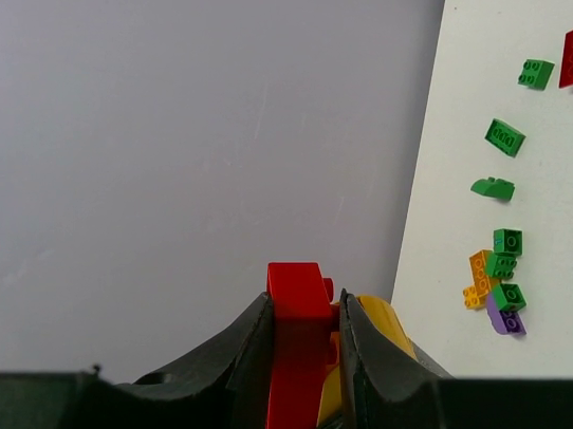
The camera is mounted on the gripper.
Input: To move the green brick at (536,70) closer to the middle of the picture, which way would it have to go, right or left?
Output: left
Input: After applying np.flipud to the image, which would appear higher, the purple brick at (506,322) or the green brick at (536,70)?
Output: the purple brick
Input: If the camera pans right, does the purple brick at (506,322) leave the frame earlier or later than whatever is at the centre right now?
Output: later
Input: If the camera pans steadily, which direction, left or right, makes the purple brick at (506,322) drop out of view soonest?
Output: left
